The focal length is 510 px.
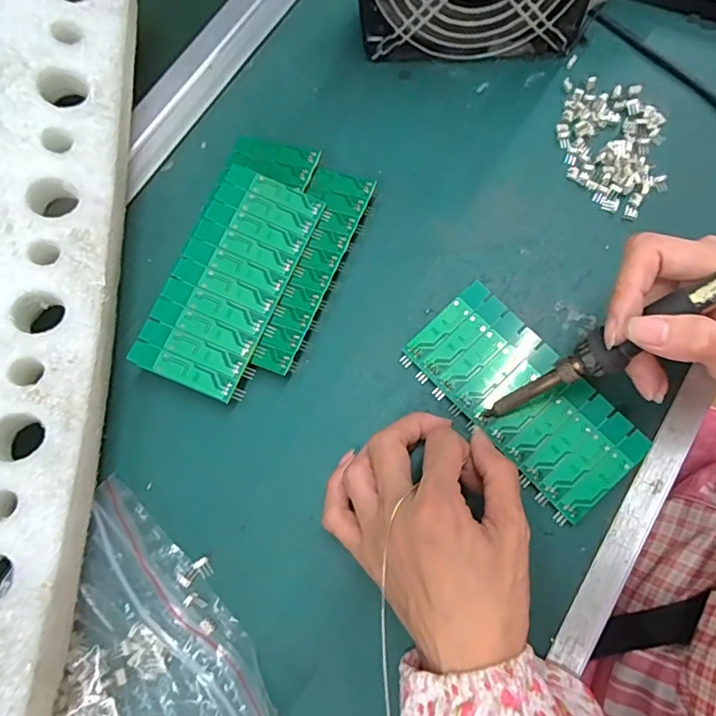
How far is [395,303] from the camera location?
0.323 metres

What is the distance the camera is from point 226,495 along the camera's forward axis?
11.89 inches

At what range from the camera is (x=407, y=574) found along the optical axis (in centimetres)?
23.1

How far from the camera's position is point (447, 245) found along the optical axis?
0.333 metres

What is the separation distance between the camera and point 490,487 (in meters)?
0.251

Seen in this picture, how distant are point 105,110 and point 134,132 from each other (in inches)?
1.73

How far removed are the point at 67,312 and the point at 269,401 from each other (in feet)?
0.398

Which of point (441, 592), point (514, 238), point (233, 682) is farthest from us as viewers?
point (514, 238)

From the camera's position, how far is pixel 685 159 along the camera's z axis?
1.106ft

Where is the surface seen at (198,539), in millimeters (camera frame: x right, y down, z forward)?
(-90, 104, 294)

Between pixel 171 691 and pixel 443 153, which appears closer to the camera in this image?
pixel 171 691

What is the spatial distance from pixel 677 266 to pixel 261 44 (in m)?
0.338

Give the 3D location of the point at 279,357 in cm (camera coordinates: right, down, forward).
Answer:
(-4.5, 0.0, 30.6)

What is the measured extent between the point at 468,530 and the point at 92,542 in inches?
8.32

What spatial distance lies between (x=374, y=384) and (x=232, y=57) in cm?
27.1

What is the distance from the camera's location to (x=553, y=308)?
1.030 ft

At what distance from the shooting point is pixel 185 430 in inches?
12.36

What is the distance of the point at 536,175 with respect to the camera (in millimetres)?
343

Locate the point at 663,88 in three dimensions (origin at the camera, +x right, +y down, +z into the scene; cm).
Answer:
(21.5, -18.8, 35.1)

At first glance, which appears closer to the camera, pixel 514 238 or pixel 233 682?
pixel 233 682

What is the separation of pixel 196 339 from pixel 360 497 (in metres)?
0.134

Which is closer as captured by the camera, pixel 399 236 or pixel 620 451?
pixel 620 451

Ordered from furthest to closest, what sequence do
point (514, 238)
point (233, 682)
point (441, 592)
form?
point (514, 238)
point (233, 682)
point (441, 592)
